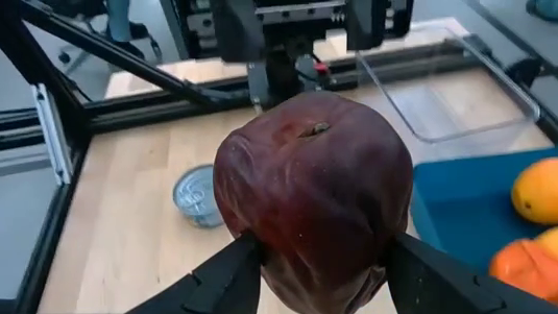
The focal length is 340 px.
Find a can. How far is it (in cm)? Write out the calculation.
Location: (193, 189)
Opposite edges: (190, 170), (201, 227)
Size in the image = √((201 - 190)² + (227 - 170)²) = 58 px
Physical size ≈ 8.1 cm
Depth = focal length · physical size / size in the image = 340 · 8.1 / 58 = 47.5 cm
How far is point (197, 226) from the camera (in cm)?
45.4
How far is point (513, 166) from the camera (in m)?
0.412
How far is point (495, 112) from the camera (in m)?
0.547
